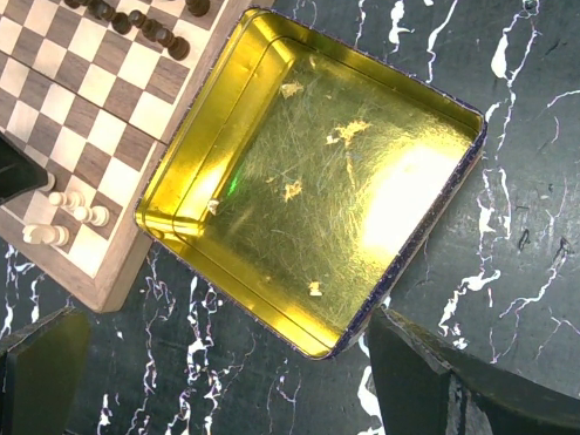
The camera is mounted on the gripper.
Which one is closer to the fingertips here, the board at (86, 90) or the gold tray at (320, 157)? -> the gold tray
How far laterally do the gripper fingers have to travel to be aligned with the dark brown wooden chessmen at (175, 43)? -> left: 0.044 meters
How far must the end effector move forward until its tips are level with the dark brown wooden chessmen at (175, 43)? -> 0.282 meters
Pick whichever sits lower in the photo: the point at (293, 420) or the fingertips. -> the point at (293, 420)
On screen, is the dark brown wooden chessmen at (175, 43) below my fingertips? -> no
